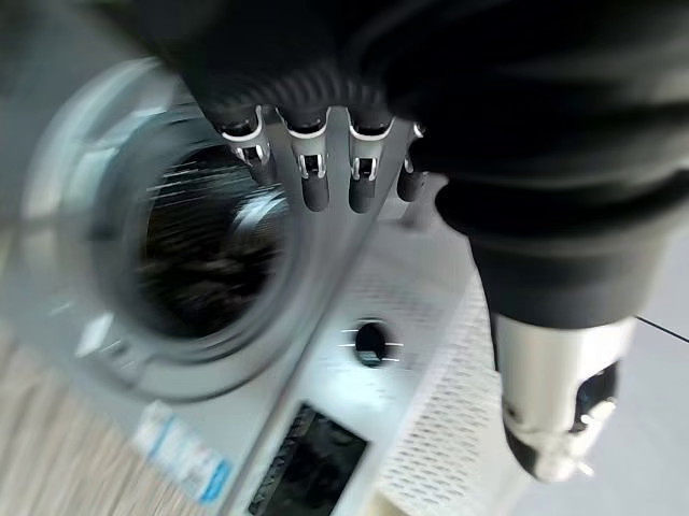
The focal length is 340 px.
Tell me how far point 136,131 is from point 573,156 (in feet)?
1.74

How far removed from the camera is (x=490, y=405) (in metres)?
0.39

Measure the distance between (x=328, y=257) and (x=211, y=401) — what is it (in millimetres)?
227

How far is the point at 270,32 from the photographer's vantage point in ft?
0.20

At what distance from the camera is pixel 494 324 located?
7.5cm

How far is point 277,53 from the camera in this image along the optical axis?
64 mm

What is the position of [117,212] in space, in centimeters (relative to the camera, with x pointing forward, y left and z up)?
(45.7, 31.6, 8.8)

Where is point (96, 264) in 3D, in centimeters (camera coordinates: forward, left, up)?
(46.7, 35.2, 1.7)

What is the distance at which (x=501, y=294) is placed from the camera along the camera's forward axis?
0.223 feet

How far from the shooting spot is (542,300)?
62 millimetres

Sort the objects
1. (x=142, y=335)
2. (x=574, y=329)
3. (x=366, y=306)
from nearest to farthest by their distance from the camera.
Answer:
(x=574, y=329)
(x=366, y=306)
(x=142, y=335)

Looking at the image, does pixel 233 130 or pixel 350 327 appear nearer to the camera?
pixel 233 130

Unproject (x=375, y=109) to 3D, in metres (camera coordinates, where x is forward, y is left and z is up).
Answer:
(0.070, -0.005, 0.035)

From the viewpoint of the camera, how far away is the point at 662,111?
1.72 inches

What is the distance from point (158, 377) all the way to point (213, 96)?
1.490 feet

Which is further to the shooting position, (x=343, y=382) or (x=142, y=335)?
(x=142, y=335)

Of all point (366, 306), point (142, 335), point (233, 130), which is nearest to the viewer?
point (233, 130)

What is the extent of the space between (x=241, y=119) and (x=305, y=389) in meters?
0.31

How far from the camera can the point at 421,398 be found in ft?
1.09

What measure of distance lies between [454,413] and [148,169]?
498 millimetres

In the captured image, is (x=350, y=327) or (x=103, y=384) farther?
(x=103, y=384)

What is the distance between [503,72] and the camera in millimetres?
50
